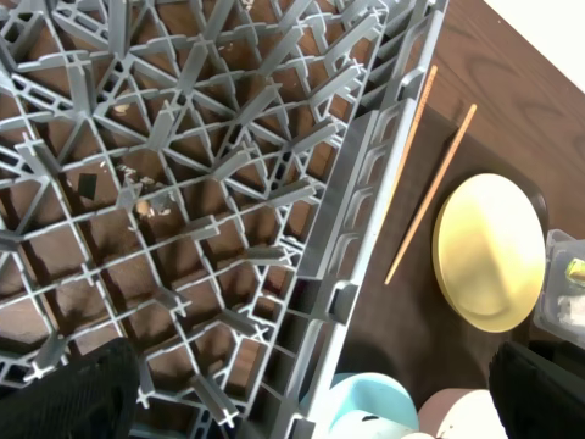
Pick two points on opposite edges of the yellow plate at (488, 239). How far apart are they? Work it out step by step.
Real span ≈ 18.5 cm
Edges: (489, 174), (489, 331)
Span in pixels = 331 − 174 = 157 px
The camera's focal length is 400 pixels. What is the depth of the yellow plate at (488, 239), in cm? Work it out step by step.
Depth = focal length × real span ÷ span in pixels = 400 × 18.5 ÷ 157 = 47.1 cm
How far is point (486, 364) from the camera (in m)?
0.469
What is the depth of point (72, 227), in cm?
27.4
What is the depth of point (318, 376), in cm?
26.7
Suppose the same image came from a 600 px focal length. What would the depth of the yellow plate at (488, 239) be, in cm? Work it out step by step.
Depth = focal length × real span ÷ span in pixels = 600 × 18.5 ÷ 157 = 70.7 cm
